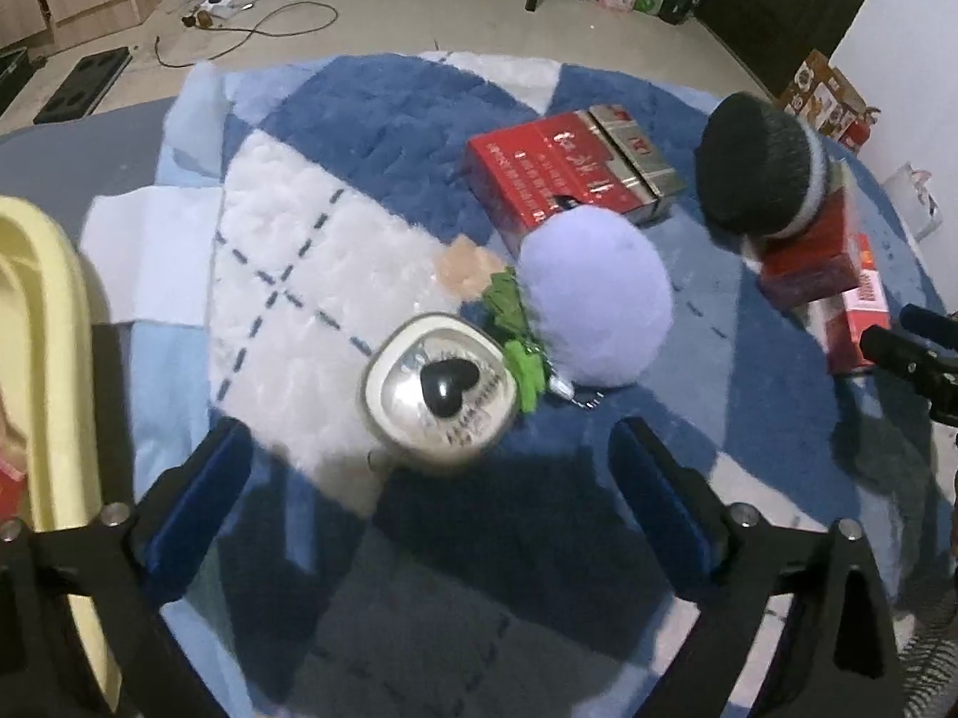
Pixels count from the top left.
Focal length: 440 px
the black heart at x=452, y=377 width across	0.6 inches
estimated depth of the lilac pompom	4.9 inches
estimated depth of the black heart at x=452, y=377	4.6 inches
